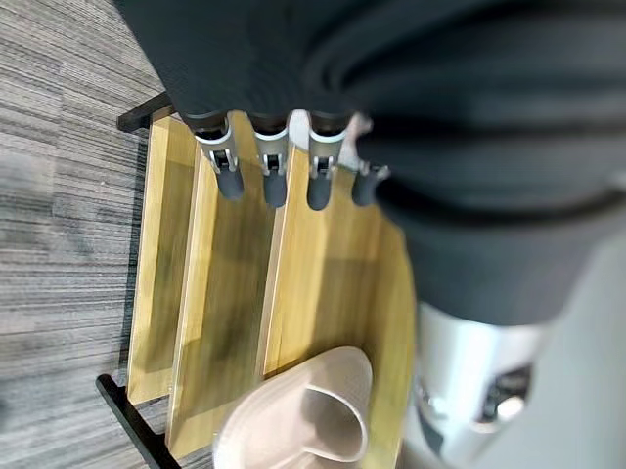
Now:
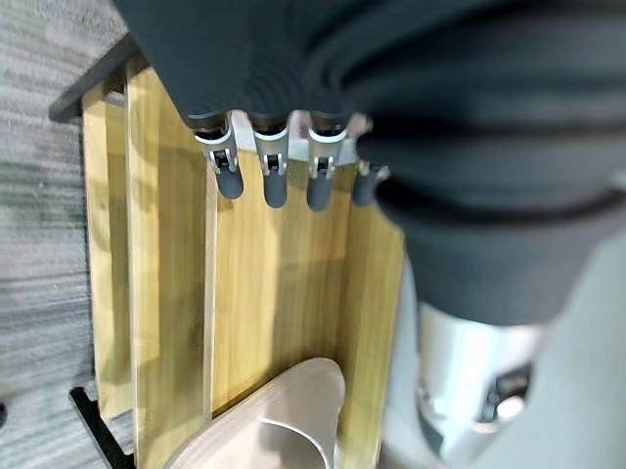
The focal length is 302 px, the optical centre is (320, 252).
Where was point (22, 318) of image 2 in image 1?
[68, 301]
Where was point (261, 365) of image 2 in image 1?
[304, 343]
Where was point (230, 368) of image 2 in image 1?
[278, 339]
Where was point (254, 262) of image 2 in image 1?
[305, 249]
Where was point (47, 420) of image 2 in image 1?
[74, 404]
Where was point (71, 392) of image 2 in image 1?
[100, 378]
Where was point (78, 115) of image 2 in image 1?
[144, 126]
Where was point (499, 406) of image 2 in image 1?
on the gripper
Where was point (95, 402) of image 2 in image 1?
[123, 387]
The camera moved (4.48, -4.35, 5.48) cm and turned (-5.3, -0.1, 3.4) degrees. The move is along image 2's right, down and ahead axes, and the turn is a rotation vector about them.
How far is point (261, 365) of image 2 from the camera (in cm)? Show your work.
Match in image 1: (304, 343)
Lens distortion: small
Without the rotation = (304, 343) rotated by (5.3, 0.1, -3.4) degrees = (309, 314)
Parallax in y = 314 - 365 = -51 px
Pixels from centre = 314 - 252 = 62 px
Depth = (focal length * move down - pixels from centre * move ahead) / parallax = (302 * (-4.35) - 62 * 5.48) / (-51) = (-1313.7 - 339.76) / (-51) = -1653.46 / (-51) = 32.4 cm
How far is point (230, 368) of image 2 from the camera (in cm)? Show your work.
Match in image 1: (278, 339)
Lens distortion: small
Without the rotation = (278, 339) rotated by (5.3, 0.1, -3.4) degrees = (284, 312)
Parallax in y = 312 - 368 = -56 px
Pixels from centre = 312 - 252 = 60 px
Depth = (focal length * move down - pixels from centre * move ahead) / parallax = (302 * (-4.35) - 60 * 5.48) / (-56) = (-1313.7 - 328.8) / (-56) = -1642.5 / (-56) = 29.3 cm
